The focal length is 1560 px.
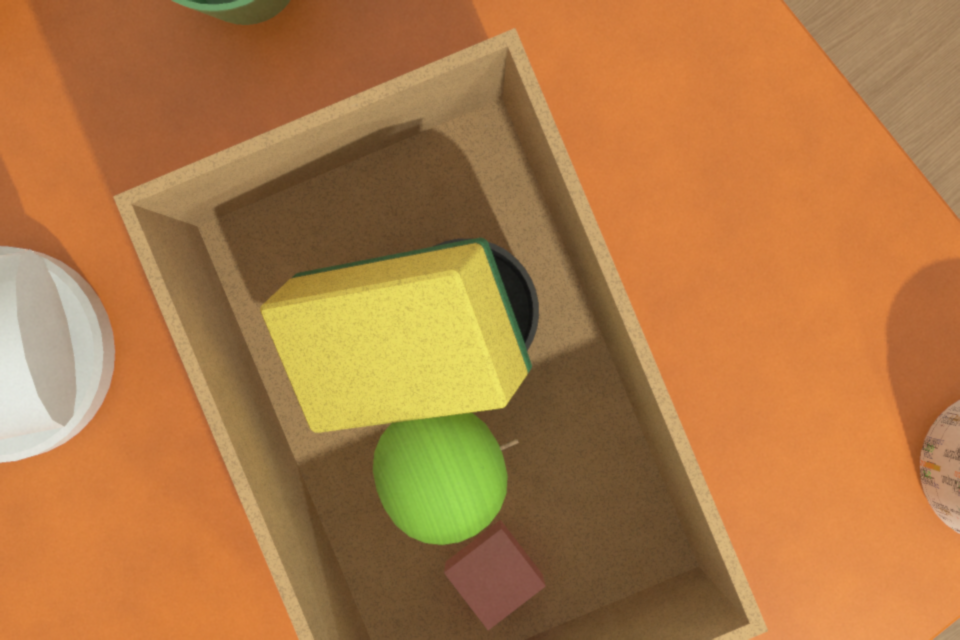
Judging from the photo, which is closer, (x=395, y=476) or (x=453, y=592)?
(x=395, y=476)

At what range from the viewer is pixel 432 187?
881 millimetres

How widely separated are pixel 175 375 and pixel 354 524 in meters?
0.13

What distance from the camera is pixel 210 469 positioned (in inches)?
34.79

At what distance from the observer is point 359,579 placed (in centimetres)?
88.1

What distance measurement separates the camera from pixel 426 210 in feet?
2.89

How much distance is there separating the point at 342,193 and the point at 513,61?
19.4 centimetres

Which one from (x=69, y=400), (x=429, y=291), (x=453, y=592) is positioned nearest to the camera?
(x=429, y=291)

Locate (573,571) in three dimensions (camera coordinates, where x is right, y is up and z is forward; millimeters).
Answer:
(53, -142, 881)

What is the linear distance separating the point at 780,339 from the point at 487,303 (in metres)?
0.22

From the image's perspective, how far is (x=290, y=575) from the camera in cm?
72.2

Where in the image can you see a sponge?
(398, 337)

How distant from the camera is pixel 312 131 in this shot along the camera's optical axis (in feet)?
2.37

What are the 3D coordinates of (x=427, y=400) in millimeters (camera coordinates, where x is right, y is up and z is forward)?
(-26, -39, 758)

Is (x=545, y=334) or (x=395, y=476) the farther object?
(x=545, y=334)

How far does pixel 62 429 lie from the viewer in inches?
33.44

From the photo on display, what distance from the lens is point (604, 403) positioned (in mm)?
881
